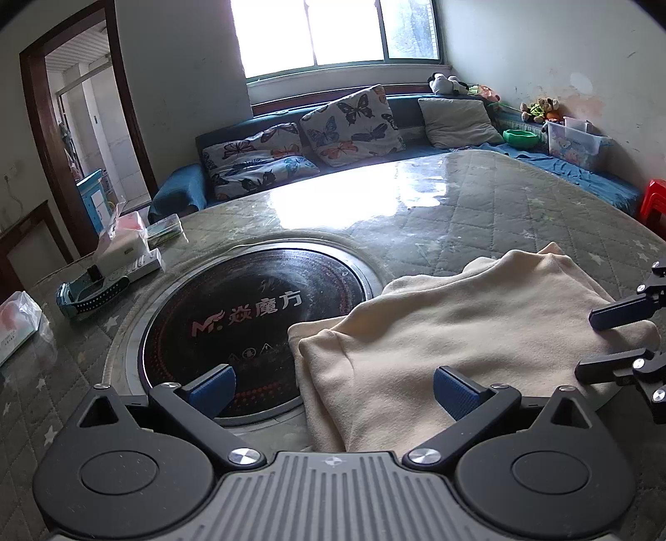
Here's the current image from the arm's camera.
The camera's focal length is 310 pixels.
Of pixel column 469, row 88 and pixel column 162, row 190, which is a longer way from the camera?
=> pixel column 469, row 88
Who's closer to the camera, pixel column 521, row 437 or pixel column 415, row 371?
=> pixel column 521, row 437
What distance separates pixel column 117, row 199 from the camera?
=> 3.446 m
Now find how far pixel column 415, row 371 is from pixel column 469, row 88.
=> 2.888 m
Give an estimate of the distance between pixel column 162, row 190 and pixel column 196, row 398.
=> 1.568 m
